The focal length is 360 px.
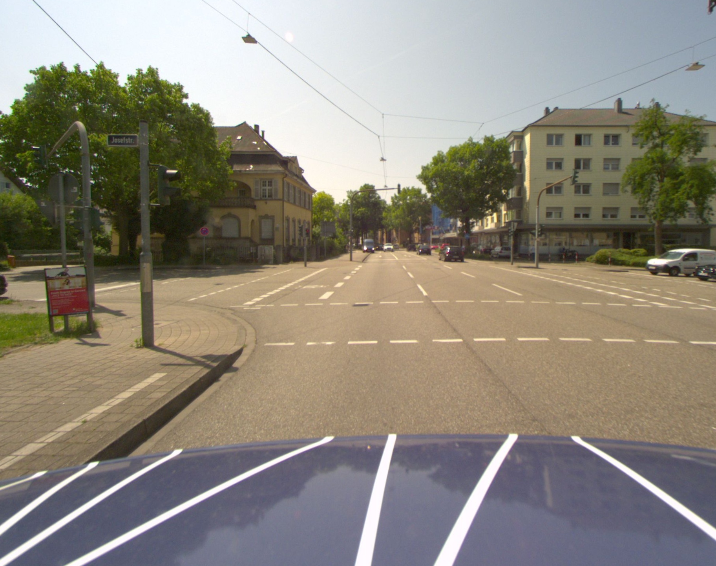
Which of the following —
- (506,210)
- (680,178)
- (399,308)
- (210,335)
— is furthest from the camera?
(506,210)

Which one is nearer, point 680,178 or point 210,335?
point 210,335

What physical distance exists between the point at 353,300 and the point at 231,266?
19189 mm

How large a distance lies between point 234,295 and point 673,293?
16853 millimetres

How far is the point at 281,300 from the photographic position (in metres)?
12.1

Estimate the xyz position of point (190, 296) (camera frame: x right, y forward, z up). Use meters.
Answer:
(-6.10, 13.94, -0.44)

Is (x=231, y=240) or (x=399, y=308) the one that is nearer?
(x=399, y=308)

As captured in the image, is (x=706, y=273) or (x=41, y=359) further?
(x=706, y=273)

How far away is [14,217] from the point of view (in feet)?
153

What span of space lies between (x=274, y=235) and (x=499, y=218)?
34.6 meters

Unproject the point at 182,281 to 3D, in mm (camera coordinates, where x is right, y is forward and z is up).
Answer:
(-8769, 19074, 142)

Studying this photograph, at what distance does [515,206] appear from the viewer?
41.6 metres

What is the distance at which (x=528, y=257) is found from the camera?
37012mm

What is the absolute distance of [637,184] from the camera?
113ft

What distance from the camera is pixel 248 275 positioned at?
72.1 ft

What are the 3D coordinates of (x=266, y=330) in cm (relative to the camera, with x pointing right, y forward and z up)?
(-191, 793, -99)

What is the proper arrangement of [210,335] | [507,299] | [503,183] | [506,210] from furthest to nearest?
[506,210] > [503,183] > [507,299] > [210,335]

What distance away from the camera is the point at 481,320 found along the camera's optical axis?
789cm

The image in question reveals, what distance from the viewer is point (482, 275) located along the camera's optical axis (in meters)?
18.7

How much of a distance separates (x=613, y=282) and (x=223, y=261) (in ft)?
84.2

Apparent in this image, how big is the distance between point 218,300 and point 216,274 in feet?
36.1

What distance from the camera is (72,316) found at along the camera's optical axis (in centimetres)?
721

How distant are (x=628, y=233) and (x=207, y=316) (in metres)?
47.3
